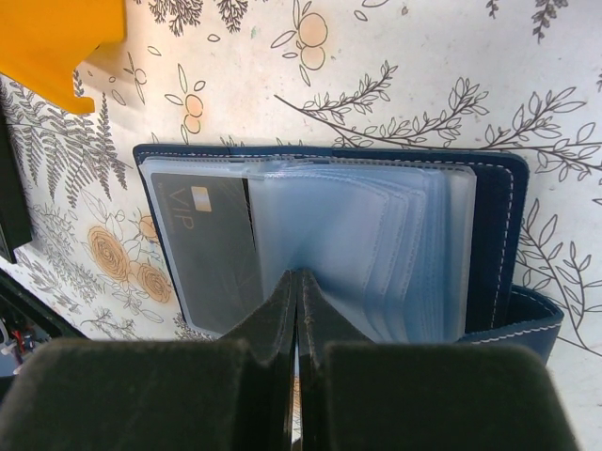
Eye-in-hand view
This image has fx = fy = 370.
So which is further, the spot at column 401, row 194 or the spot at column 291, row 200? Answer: the spot at column 291, row 200
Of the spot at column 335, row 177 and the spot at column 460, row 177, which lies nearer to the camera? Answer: the spot at column 460, row 177
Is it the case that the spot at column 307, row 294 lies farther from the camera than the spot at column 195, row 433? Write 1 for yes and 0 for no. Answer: 1
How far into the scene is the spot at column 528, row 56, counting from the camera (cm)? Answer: 9.1 cm
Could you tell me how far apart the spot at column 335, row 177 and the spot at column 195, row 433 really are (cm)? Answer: 10.4 cm
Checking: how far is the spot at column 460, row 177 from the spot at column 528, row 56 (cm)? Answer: 3.3 cm
